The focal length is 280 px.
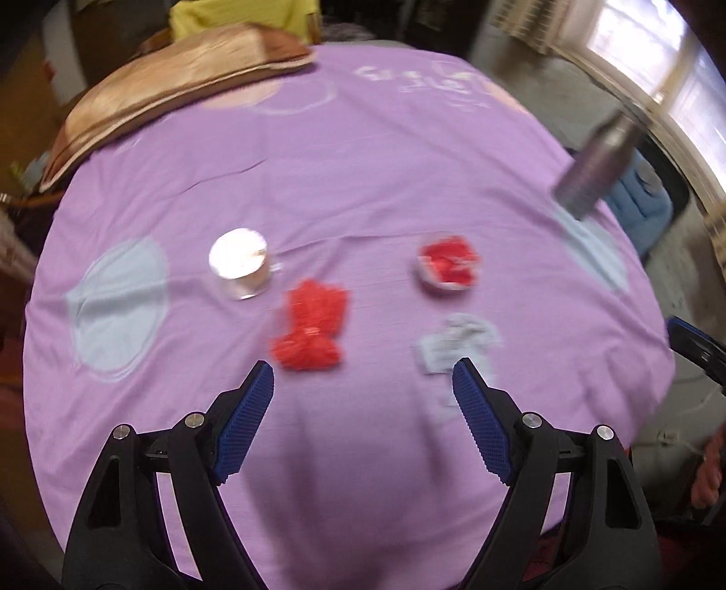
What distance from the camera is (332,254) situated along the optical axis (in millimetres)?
242

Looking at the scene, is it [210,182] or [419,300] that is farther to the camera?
[210,182]

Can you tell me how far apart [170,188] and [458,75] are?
645 millimetres

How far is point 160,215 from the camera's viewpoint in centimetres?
24.4

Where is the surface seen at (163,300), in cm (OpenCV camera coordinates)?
(-18.1, 0.9, 20.5)

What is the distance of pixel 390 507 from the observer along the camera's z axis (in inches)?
6.25

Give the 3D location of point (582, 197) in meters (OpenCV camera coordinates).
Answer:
(0.311, -0.132, 0.290)

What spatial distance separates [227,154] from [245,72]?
23.5 centimetres

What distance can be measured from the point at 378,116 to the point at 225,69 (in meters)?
0.305

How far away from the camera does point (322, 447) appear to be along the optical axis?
177mm

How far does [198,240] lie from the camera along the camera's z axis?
23.7 cm

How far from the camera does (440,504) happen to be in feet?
0.527

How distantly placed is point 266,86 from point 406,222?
0.391m

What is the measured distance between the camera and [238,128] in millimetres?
319

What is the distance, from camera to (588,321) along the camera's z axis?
0.815ft

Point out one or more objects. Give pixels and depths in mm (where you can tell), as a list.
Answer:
- small clear cup (240, 266)
- pale crumpled paper (458, 340): 200 mm
- red-and-white scrap (449, 267): 221 mm
- red crumpled wrapper (312, 332): 185 mm
- counter (363, 181): 288 mm

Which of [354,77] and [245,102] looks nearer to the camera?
[245,102]

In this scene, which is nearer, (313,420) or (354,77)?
(313,420)
